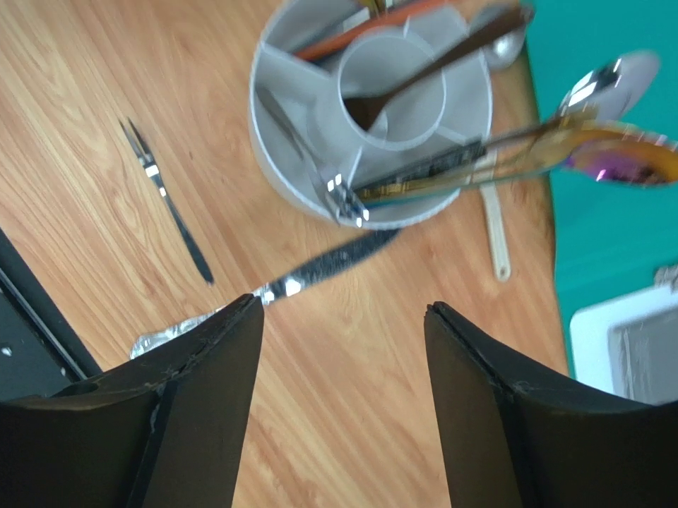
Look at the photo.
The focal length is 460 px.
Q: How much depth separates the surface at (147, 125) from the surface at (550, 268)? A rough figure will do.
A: My estimate is 0.08 metres.
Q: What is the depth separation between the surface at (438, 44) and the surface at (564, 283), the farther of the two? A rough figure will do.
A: My estimate is 0.10 metres.
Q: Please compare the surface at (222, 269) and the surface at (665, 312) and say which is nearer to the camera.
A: The surface at (222, 269).
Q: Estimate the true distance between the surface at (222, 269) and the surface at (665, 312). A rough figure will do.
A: That's roughly 0.42 metres.
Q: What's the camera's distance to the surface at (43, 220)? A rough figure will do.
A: The surface at (43, 220) sits about 0.32 metres away.
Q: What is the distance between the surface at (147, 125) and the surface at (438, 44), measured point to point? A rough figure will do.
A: Straight line: 0.21 metres.
